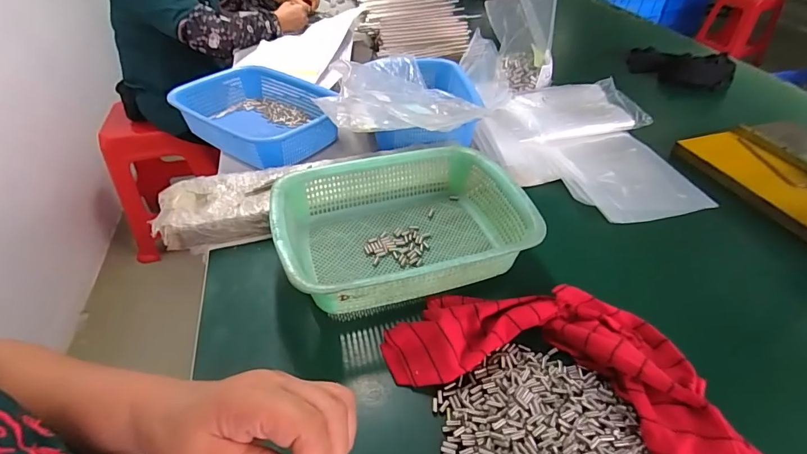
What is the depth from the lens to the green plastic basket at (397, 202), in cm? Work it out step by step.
Edge pixels: (278, 256), (527, 194)
Actual size across the line of sight: about 32.0 cm
Size in pixels = sqrt((527 - 278)^2 + (256 - 194)^2) = 257 px
Focal length: about 420 px
Distance from the camera = focal length * actual size / size in pixels = 420 * 32.0 / 257 = 52.3 cm
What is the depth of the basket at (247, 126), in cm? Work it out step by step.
Edge pixels: (173, 89), (334, 142)
Actual size across the line of sight: about 30.5 cm
Size in pixels = sqrt((334 - 173)^2 + (142 - 89)^2) = 169 px
Distance from the camera = focal length * actual size / size in pixels = 420 * 30.5 / 169 = 75.8 cm
